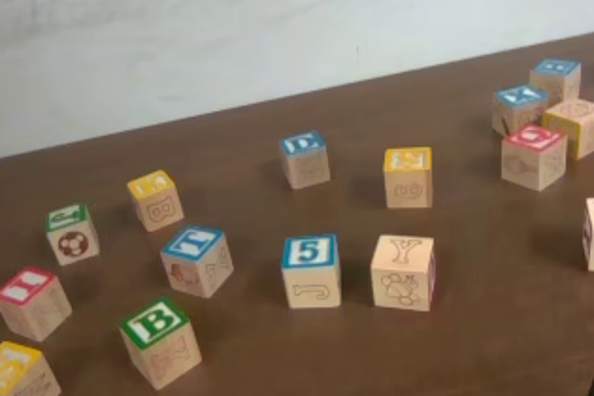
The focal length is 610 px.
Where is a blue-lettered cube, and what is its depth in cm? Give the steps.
Pixel: (312, 251)
Endpoints: (309, 237), (313, 307)
Apparent size = sqrt((313 - 309)^2 + (307 - 237)^2) = 70 px
Physical size: about 4.0 cm
Distance = focal length * physical size / apparent size = 610 * 4.0 / 70 = 34.9 cm
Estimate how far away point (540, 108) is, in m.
0.453
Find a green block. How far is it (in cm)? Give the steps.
Pixel: (161, 317)
Endpoints: (130, 338), (178, 307)
Apparent size = sqrt((178 - 130)^2 + (338 - 307)^2) = 57 px
Physical size: about 2.9 cm
Distance = focal length * physical size / apparent size = 610 * 2.9 / 57 = 31.0 cm
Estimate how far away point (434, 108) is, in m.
0.537
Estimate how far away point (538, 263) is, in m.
0.349
